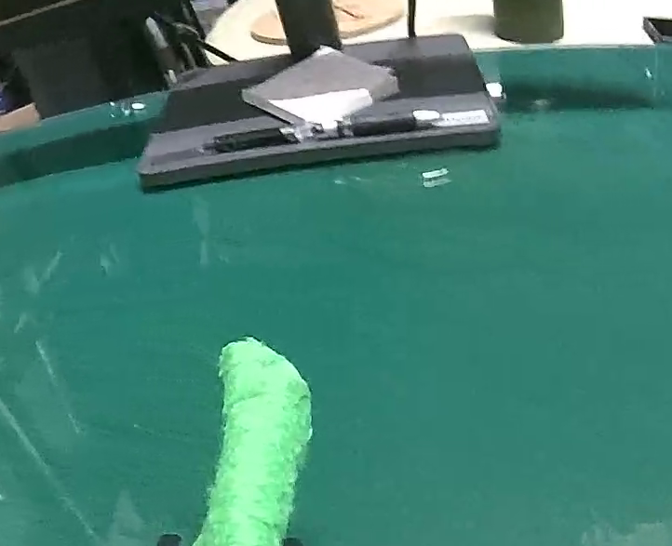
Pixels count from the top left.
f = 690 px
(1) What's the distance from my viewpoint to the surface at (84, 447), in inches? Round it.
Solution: Around 10 in.
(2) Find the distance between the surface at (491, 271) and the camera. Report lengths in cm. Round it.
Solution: Somewhere near 30 cm.
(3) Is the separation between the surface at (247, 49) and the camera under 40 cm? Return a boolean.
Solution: False
